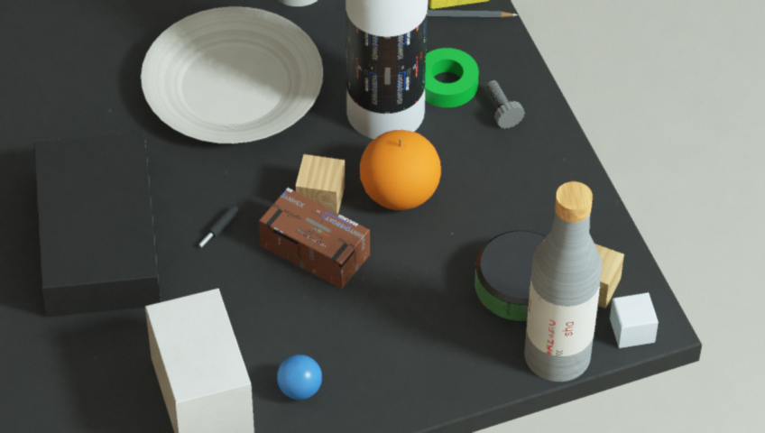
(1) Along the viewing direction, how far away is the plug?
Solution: 7.6 ft
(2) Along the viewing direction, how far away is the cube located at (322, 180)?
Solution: 7.6 ft
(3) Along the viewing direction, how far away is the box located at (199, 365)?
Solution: 7.0 ft
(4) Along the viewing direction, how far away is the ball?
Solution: 7.2 ft
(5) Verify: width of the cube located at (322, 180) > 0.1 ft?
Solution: yes
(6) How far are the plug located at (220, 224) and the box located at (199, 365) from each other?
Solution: 0.7 ft
